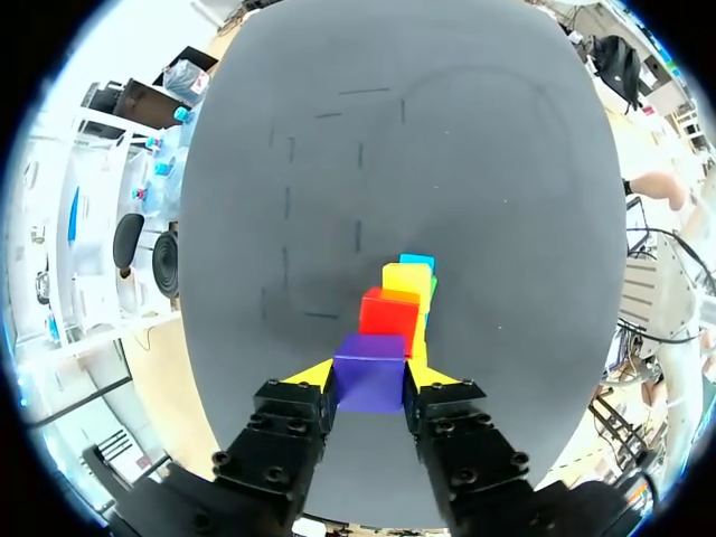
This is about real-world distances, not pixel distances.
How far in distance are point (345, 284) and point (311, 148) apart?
161mm

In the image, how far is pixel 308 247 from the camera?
24.9 centimetres

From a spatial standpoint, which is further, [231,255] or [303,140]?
[231,255]

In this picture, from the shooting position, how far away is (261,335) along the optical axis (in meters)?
0.270

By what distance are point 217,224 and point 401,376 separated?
0.301 m

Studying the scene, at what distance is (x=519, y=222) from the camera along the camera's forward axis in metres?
0.211

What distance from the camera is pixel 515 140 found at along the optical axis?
201 millimetres

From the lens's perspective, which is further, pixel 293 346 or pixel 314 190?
pixel 293 346

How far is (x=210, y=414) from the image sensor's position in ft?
1.019

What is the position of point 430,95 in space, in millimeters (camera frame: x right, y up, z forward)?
(71, 208, 211)

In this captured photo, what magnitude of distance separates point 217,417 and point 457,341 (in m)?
0.430

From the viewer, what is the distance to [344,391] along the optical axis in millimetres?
96

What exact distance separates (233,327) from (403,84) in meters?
0.381

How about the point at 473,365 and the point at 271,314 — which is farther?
the point at 271,314

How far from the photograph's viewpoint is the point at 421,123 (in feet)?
0.712

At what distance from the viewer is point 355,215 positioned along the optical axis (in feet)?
0.781

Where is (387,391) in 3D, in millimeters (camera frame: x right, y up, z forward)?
(8, -51, 94)

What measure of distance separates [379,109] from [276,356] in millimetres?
324

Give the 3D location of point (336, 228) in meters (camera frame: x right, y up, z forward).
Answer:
(-0.035, 0.047, 0.242)

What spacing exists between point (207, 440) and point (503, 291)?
2.397 m

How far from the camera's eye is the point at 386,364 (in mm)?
93
